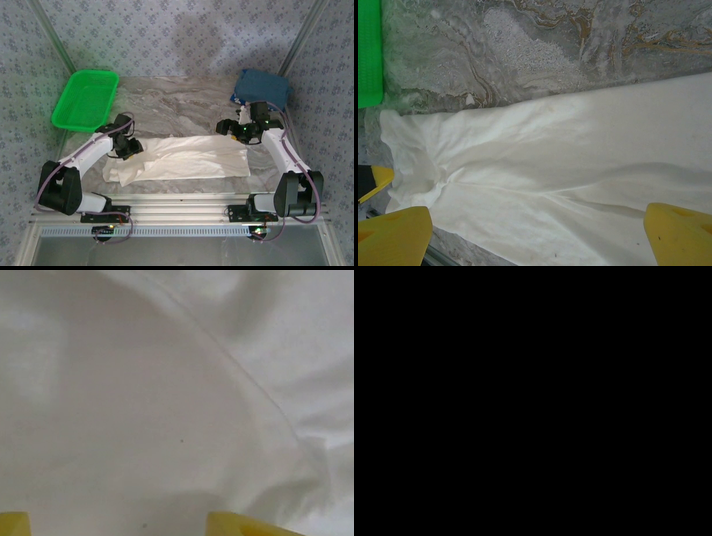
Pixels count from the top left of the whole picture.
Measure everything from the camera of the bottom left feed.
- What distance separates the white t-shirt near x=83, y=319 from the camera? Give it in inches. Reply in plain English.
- The distance from the camera to the white t-shirt near x=83, y=319 is 5.2 inches.
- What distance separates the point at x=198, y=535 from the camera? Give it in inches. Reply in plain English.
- The distance from the camera to the point at x=198, y=535 is 7.4 inches.
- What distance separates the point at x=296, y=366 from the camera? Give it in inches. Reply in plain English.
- The distance from the camera to the point at x=296, y=366 is 6.7 inches.
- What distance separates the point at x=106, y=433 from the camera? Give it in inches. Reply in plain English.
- The distance from the camera to the point at x=106, y=433 is 5.9 inches.
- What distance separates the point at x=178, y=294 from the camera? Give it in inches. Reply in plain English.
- The distance from the camera to the point at x=178, y=294 is 5.5 inches.
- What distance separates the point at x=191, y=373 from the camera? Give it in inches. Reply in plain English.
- The distance from the camera to the point at x=191, y=373 is 6.1 inches.
